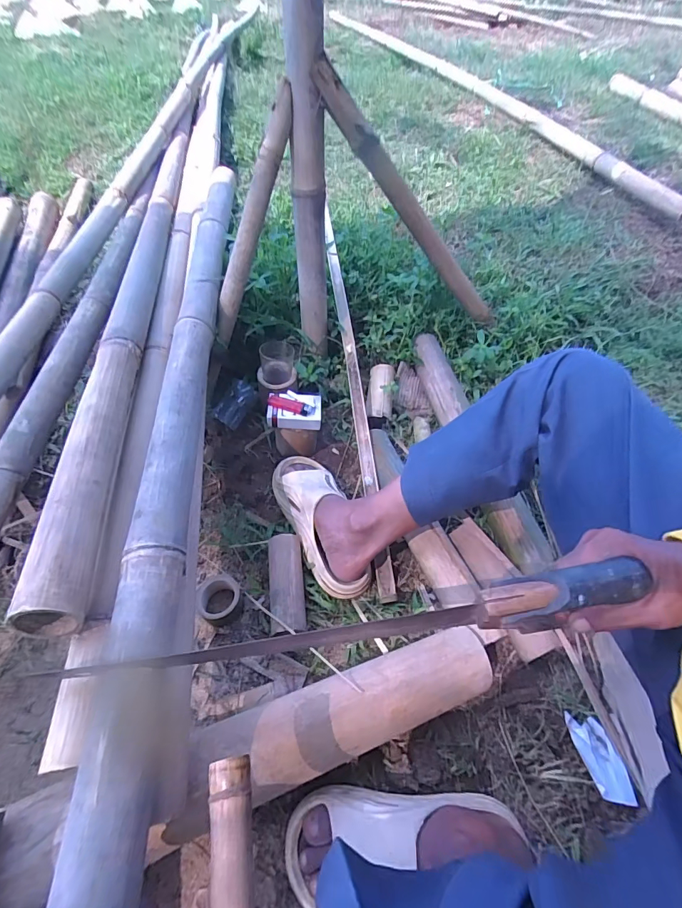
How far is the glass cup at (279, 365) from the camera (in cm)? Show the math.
Endpoints: (276, 340), (276, 390)
True span ≈ 10.0 cm
Apparent span = 390 - 340 = 50 px
Focal length ≈ 410 px
Depth = focal length * true span / apparent span = 410 * 10.0 / 50 = 82.0 cm
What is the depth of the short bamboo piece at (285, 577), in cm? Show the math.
Endpoints: (282, 533), (289, 630)
True span ≈ 15.1 cm
Apparent span = sqrt((289 - 282)^2 + (630 - 533)^2) = 97 px
Depth = focal length * true span / apparent span = 410 * 15.1 / 97 = 63.8 cm
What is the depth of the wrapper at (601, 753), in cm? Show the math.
Endpoints: (567, 712), (616, 804)
True span ≈ 13.9 cm
Apparent span = sqrt((616 - 567)^2 + (804 - 712)^2) = 104 px
Depth = focal length * true span / apparent span = 410 * 13.9 / 104 = 54.8 cm
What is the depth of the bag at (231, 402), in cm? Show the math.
Endpoints: (250, 383), (222, 424)
True span ≈ 10.3 cm
Apparent span = sqrt((250 - 222)^2 + (424 - 383)^2) = 50 px
Depth = focal length * true span / apparent span = 410 * 10.3 / 50 = 84.5 cm
